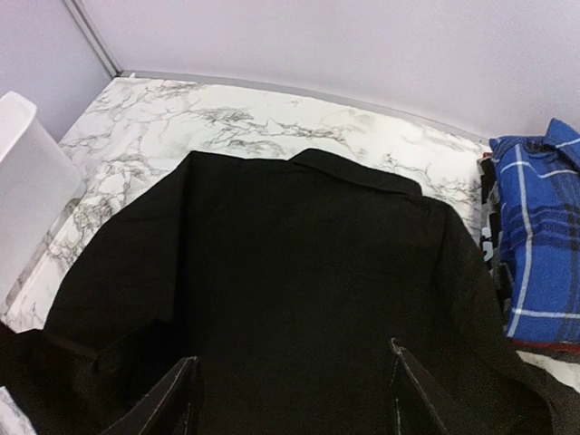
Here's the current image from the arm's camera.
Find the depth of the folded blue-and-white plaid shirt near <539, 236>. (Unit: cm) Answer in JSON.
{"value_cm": 15.6}
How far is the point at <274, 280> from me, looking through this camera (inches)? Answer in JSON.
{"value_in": 12.7}
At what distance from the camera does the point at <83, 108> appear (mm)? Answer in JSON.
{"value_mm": 644}
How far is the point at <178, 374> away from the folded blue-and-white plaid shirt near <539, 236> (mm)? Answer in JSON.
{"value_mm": 215}
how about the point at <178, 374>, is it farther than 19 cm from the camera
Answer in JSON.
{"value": false}
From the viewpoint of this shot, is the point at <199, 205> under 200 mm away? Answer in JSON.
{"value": false}
